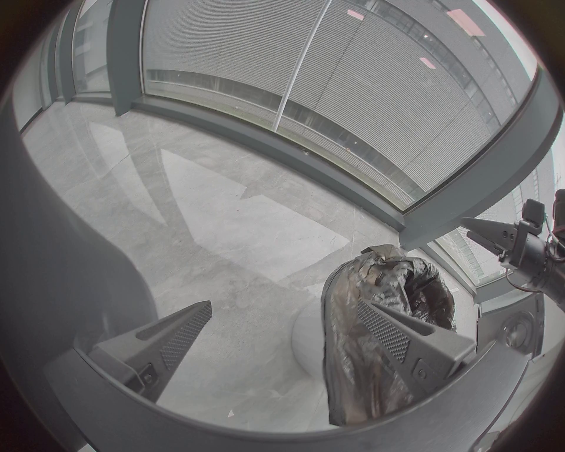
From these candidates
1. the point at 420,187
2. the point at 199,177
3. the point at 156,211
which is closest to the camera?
the point at 156,211

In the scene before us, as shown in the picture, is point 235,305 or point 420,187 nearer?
point 235,305

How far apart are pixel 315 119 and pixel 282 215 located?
1.136 ft

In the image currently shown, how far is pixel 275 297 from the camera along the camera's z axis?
308 mm

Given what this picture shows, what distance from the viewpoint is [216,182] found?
15.12 inches

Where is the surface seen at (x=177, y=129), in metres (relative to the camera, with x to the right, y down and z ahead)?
(-0.385, -0.359, 0.428)

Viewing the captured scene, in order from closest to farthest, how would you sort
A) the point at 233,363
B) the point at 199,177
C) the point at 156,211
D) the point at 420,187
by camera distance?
the point at 233,363
the point at 156,211
the point at 199,177
the point at 420,187

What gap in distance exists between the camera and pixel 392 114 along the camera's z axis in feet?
1.129

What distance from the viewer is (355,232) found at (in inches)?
18.50

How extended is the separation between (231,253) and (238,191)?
17.1cm

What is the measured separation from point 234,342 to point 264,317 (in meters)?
0.078

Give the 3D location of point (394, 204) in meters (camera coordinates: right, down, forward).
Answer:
(0.472, -0.098, 0.554)

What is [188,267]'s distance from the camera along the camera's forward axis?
0.273 meters

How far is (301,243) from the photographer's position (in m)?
0.387

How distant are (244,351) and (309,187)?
0.475 m

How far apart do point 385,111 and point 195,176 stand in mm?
601

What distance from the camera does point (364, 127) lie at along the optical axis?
401 millimetres

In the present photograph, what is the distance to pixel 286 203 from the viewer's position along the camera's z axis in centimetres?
42.8

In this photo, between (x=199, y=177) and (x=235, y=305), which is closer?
(x=235, y=305)

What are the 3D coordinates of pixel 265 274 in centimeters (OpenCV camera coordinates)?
(-3.7, 10.2, 32.3)

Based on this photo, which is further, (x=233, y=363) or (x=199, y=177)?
(x=199, y=177)

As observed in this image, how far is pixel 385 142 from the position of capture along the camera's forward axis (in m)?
0.411

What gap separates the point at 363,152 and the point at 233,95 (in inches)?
19.89
